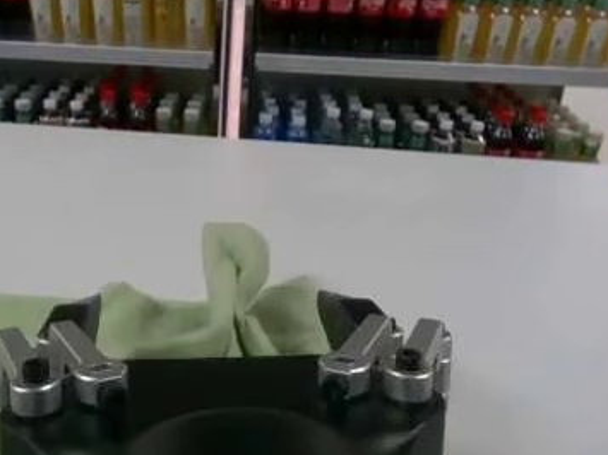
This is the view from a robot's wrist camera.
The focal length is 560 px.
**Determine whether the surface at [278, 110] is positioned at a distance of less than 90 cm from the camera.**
no

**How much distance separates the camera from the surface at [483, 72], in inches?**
52.0 in

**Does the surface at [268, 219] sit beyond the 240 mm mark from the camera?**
yes

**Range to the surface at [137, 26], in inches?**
49.6 in

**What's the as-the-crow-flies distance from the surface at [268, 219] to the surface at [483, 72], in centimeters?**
105.5 cm

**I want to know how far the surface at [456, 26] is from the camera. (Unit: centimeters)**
131.3 cm

